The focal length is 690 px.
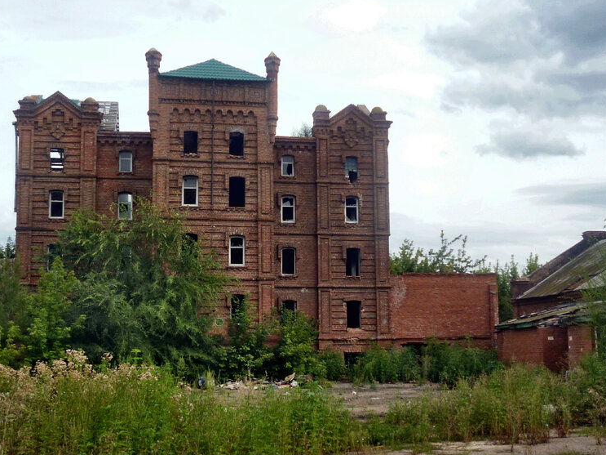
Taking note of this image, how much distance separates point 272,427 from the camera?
789cm

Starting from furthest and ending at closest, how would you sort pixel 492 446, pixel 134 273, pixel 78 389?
pixel 134 273 → pixel 492 446 → pixel 78 389

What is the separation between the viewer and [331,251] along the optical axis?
31.8 m

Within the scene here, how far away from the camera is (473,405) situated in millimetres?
12448

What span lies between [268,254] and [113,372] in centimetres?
2081

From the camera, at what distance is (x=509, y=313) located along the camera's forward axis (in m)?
44.6

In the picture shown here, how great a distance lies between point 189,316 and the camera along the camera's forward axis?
80.3 feet

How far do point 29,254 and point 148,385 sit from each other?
23.0 metres

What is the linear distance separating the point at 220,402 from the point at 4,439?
273 cm

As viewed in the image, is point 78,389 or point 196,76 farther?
point 196,76

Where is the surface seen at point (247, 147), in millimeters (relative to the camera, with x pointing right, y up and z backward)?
(-2543, 3632, -31379)

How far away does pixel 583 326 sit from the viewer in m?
20.6

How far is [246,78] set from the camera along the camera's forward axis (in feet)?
104

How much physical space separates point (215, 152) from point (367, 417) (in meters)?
19.2

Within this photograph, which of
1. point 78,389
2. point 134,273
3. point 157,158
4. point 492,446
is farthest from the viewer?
point 157,158

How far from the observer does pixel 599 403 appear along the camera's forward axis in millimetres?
12277

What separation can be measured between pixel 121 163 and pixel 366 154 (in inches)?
450

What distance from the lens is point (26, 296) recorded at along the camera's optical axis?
2141 cm

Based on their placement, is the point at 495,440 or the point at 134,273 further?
the point at 134,273

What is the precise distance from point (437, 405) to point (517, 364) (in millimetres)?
7641

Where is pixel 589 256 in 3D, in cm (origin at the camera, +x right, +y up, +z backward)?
(1386, -145, -3404)

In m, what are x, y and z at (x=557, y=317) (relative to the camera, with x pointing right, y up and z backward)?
(8.52, -3.02, -23.40)

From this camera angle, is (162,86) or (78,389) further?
(162,86)
